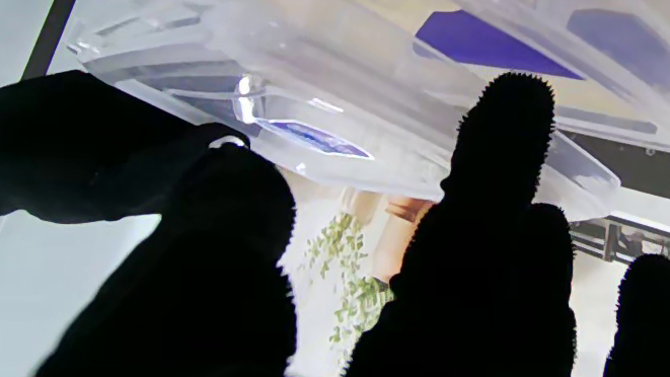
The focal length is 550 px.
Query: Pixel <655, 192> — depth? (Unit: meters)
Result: Depth: 0.49 meters.
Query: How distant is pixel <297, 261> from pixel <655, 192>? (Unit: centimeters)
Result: Roughly 54 centimeters.
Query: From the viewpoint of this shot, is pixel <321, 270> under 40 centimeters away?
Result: No
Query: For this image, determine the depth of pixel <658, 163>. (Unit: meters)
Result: Close to 0.50 meters.
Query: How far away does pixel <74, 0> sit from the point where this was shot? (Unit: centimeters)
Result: Its depth is about 113 centimeters.
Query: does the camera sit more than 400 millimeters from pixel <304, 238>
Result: Yes
